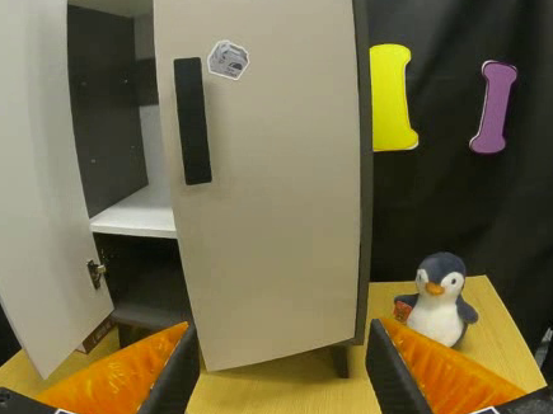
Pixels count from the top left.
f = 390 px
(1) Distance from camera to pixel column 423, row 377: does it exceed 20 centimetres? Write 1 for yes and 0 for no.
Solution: 0
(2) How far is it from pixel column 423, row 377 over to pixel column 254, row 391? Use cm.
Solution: 60.0 centimetres
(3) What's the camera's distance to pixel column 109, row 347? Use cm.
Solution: 72.5 centimetres
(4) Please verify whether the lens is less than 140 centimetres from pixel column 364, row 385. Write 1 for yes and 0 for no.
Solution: 1
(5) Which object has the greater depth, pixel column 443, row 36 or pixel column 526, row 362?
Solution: pixel column 443, row 36
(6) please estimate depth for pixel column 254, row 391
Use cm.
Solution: 60.9 centimetres
